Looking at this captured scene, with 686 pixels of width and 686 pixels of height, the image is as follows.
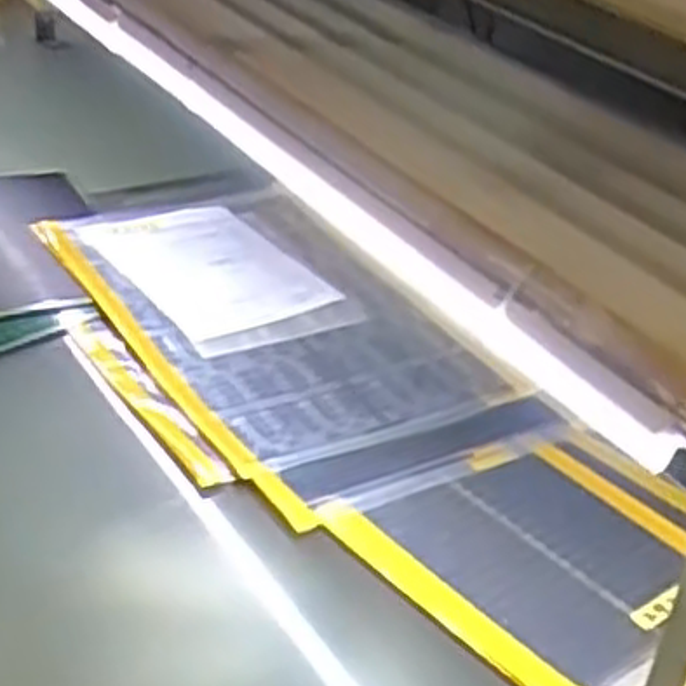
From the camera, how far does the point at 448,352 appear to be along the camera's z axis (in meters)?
1.303

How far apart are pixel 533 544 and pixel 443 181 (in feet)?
1.110

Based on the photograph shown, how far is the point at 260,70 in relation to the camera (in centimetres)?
113.0

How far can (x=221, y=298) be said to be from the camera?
1364 millimetres

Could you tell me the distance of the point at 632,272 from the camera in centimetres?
104.6

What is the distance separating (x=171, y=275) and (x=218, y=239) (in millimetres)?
92

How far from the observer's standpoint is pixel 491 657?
930 mm

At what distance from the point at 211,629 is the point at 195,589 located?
4.7cm

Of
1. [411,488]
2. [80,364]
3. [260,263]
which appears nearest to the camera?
[411,488]

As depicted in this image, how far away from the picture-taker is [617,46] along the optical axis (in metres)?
0.734

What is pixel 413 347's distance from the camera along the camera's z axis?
1285 millimetres

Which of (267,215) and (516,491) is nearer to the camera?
(516,491)

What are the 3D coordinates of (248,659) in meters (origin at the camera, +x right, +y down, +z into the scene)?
(-0.082, 0.273, 0.968)

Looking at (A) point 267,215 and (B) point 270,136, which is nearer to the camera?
(B) point 270,136

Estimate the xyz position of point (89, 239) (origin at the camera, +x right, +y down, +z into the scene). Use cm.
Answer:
(-31.3, -12.5, 144.3)

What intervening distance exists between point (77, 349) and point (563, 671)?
2.061 feet

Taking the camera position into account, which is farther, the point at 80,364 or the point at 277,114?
the point at 80,364

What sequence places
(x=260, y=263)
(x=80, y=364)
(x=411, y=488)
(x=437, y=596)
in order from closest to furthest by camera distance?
(x=437, y=596) → (x=411, y=488) → (x=80, y=364) → (x=260, y=263)

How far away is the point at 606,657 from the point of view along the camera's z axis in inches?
36.27

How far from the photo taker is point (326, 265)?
1462 millimetres

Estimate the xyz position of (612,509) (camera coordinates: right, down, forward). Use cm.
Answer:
(26.0, 16.1, 109.8)

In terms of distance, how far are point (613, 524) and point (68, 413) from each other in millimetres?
552

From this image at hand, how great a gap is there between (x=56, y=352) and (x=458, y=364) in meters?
0.440
